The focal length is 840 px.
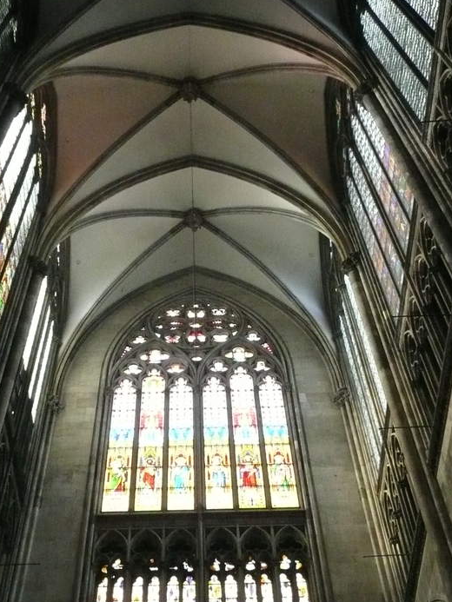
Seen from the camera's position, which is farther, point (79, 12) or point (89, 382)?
point (89, 382)

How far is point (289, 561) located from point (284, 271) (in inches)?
314

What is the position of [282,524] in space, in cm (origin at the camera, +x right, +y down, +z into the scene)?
(103, 406, 1524)

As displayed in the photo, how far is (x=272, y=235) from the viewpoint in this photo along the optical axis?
2045 cm

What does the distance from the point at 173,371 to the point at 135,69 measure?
6.74 meters

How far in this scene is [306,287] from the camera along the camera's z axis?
20425 millimetres

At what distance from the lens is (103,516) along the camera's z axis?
1547 cm

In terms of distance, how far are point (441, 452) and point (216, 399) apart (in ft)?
27.0

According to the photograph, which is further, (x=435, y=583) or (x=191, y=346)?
(x=191, y=346)

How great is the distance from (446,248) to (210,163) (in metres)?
9.81

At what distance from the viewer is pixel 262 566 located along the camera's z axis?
47.9 feet

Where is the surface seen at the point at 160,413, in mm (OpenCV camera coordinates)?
(-1418, 2418, 18007)

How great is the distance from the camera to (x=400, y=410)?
11803 millimetres

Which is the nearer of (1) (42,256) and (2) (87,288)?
(1) (42,256)

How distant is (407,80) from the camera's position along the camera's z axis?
12276 mm

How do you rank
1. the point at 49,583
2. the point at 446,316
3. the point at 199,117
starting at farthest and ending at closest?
the point at 199,117 → the point at 49,583 → the point at 446,316

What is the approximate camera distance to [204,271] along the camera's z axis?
21.9 metres

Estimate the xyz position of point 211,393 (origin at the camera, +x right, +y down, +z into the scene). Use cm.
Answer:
(-32, 204, 1855)

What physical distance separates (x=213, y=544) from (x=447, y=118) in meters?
8.45

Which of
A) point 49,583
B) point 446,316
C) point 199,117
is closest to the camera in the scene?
point 446,316

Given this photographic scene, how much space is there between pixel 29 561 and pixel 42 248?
5.71 meters

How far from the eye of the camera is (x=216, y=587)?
14193 mm

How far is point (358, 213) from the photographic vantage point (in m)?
15.8
